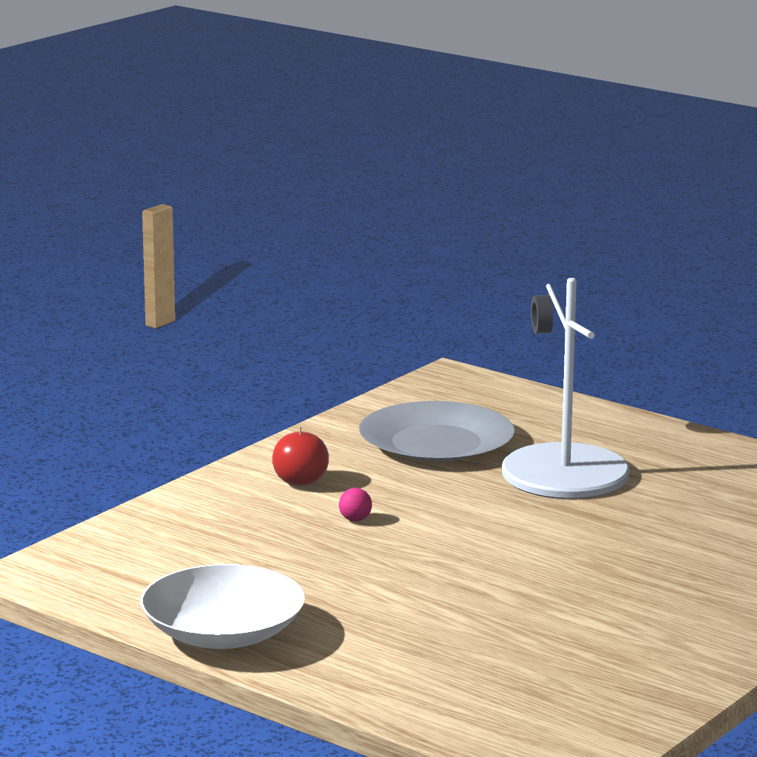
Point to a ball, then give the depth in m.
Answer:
[355,504], 3.021 m

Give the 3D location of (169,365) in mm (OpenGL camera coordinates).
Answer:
(-467, 30, -5718)

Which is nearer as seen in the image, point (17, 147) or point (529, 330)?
point (529, 330)

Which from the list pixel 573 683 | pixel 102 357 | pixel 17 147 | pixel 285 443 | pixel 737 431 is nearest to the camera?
pixel 573 683

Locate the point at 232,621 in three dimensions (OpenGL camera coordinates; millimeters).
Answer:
(-159, -265, -2777)

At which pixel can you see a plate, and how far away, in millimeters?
(436, 430), 3312 millimeters

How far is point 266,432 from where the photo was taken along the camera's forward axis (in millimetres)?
5337

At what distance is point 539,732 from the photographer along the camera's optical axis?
2553 millimetres

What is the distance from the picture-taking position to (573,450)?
126.91 inches

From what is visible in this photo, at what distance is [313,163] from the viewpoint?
287.38 inches

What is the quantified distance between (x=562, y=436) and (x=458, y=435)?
0.181 m

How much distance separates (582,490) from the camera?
10.193ft

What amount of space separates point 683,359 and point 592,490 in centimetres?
269.7

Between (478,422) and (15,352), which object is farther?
(15,352)

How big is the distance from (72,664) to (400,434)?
1.242m

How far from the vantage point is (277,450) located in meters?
3.127

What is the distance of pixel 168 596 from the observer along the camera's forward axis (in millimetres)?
2793

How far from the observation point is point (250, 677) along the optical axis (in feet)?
8.733

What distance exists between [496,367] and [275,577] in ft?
9.639
